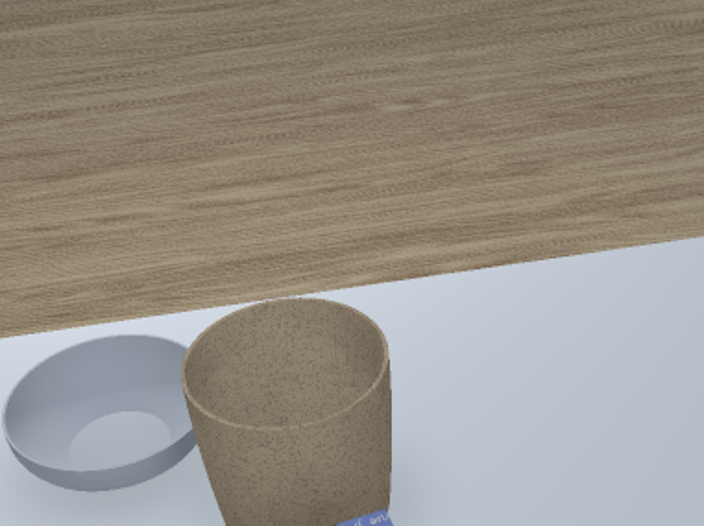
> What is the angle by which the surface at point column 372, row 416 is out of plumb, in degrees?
2
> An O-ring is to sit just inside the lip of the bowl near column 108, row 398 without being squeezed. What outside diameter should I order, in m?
0.124
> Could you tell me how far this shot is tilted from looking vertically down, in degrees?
55
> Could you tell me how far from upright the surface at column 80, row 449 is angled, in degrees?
89
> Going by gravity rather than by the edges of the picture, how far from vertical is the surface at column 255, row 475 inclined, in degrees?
3
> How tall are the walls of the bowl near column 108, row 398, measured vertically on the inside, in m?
0.038
